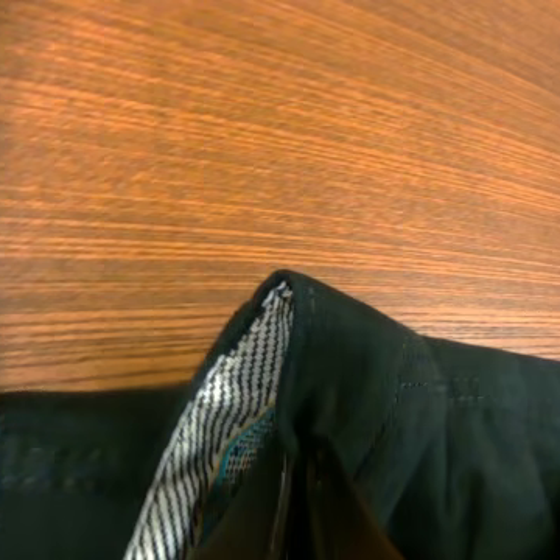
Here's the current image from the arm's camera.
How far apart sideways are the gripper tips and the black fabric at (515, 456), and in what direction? My estimate is 8.3 centimetres to the right.
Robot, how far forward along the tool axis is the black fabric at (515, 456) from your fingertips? Close to 7.6 centimetres.
